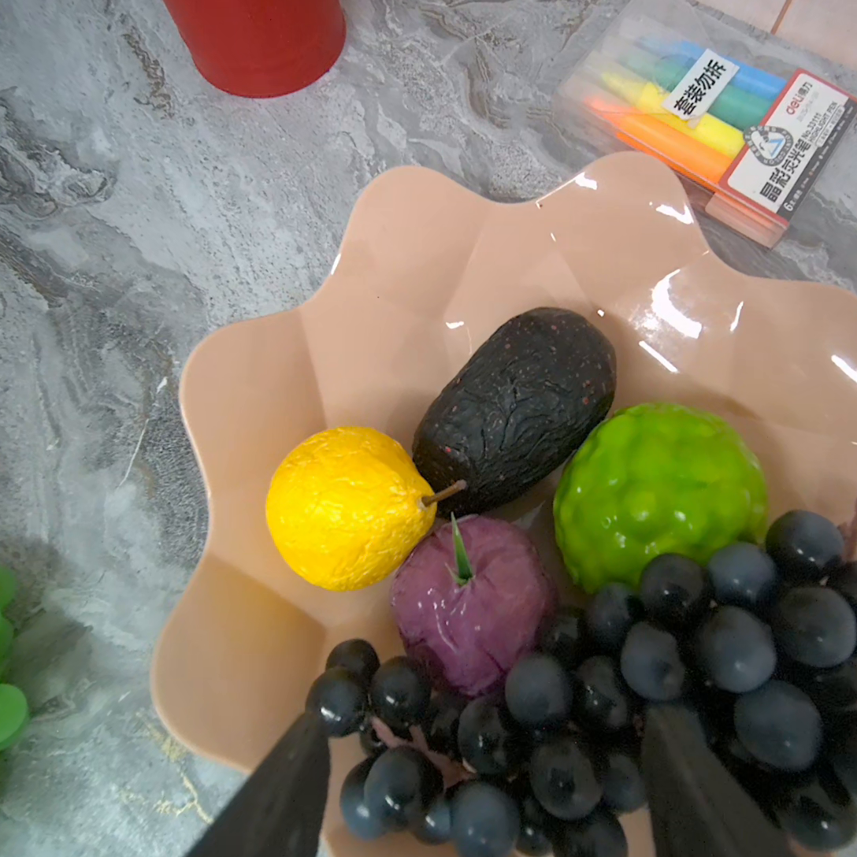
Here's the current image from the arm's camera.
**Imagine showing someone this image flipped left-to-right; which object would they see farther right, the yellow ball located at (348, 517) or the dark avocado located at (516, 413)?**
the yellow ball

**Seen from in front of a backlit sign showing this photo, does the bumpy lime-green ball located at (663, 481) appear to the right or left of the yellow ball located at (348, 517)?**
right

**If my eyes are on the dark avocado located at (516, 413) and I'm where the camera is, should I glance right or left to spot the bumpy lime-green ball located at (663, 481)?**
right

